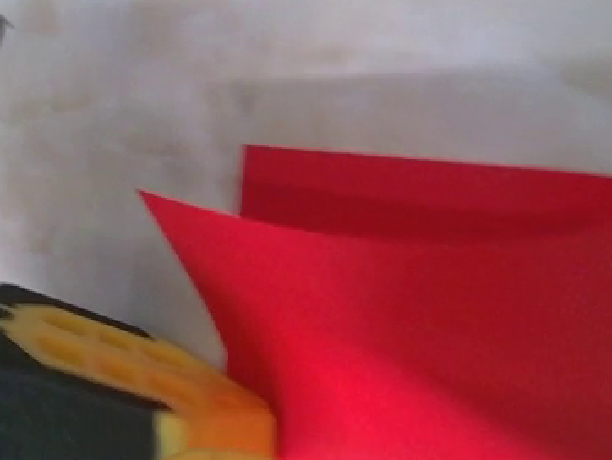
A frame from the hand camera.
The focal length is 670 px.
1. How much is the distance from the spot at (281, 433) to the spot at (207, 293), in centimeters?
about 3.6 centimeters
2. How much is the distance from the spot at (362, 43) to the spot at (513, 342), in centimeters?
about 6.3 centimeters
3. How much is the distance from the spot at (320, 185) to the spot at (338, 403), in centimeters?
about 4.5 centimeters
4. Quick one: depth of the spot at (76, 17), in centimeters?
about 18.1 centimeters
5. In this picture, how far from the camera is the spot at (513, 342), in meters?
about 0.120 meters
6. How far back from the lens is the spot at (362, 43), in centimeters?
about 13.3 centimeters
